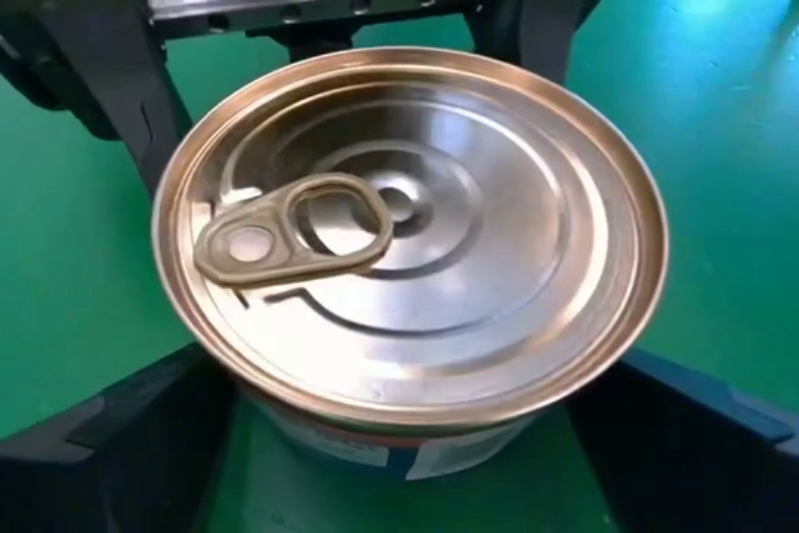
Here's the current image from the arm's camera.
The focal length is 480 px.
Question: How far is the silver-lidded tin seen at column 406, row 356 from the end effector fingertips (mm)? Roughly is fine. Reply in plain English.
Answer: About 39 mm straight-line.

